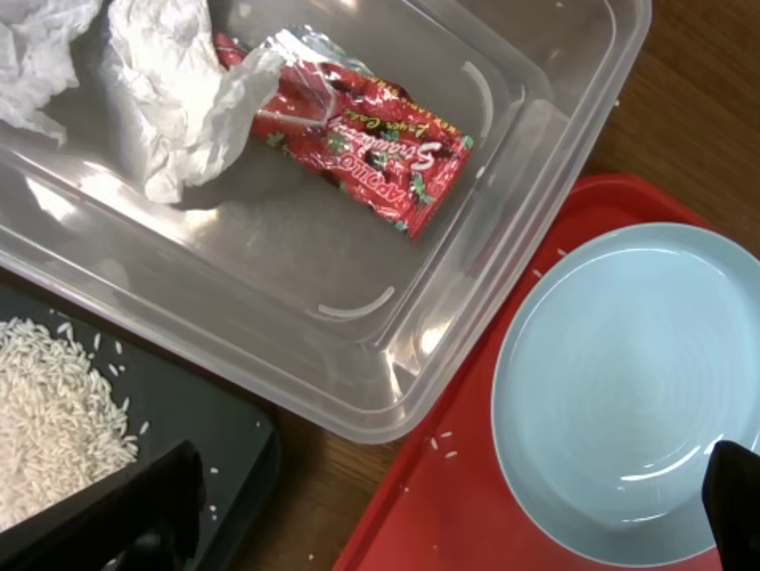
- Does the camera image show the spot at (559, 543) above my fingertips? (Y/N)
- N.
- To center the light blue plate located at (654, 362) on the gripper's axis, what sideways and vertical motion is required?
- It's 111mm right and 96mm down in the gripper's frame.
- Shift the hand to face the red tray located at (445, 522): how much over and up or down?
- You'd go 7mm left and 164mm down.
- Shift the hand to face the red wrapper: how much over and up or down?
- You'd go 53mm left and 37mm up.
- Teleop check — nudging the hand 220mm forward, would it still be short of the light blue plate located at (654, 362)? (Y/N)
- N
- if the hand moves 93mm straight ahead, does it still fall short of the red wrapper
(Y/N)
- Y
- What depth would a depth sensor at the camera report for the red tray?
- Approximately 277mm.
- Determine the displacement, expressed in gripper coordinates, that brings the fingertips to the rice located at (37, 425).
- Using the gripper's own axes, the move from the fingertips to the rice located at (37, 425) is 196mm left, 91mm down and 114mm forward.
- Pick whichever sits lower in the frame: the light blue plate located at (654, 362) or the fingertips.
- The fingertips are lower in the frame.
